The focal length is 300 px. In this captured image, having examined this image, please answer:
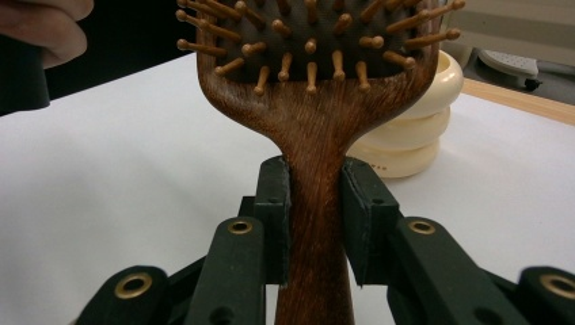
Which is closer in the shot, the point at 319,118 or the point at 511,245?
the point at 319,118

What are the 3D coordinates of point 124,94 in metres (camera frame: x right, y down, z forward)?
(-0.244, -0.102, 0.439)

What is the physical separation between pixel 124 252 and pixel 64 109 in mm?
296

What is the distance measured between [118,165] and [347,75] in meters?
0.300

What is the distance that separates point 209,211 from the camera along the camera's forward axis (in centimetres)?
25.9

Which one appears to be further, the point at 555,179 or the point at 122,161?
the point at 122,161

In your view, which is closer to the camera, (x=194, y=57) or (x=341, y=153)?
(x=341, y=153)

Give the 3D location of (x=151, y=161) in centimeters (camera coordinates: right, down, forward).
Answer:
(-14.6, 0.0, 31.5)

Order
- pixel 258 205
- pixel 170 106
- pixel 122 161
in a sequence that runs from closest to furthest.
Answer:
pixel 258 205
pixel 122 161
pixel 170 106

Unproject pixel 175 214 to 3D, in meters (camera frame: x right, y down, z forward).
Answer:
(-0.098, 0.046, 0.258)

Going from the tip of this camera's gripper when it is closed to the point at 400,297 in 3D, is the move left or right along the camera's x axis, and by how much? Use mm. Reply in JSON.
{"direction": "right", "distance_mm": 17}

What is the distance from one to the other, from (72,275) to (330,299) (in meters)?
0.222

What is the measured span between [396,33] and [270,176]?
2.20 inches

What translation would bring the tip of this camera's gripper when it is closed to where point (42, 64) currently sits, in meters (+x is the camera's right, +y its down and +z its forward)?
(-0.135, -0.057, 0.038)

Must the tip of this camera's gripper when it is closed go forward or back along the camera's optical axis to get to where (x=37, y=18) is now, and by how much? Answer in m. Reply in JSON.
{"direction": "forward", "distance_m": 0.018}

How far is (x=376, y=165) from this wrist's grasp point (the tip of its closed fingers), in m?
0.167

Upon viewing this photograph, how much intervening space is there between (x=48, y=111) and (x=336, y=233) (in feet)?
1.579

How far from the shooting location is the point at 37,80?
0.486 ft

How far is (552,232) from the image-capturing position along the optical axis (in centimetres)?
22.6

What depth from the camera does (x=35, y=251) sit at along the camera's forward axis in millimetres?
235

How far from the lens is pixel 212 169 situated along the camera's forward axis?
0.988 ft

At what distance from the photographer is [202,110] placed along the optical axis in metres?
0.392

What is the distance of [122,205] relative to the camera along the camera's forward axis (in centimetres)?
26.9

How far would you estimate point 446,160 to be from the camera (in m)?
0.295

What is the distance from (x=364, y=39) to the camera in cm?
8.5

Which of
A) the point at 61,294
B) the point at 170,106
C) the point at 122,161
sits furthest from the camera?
the point at 170,106
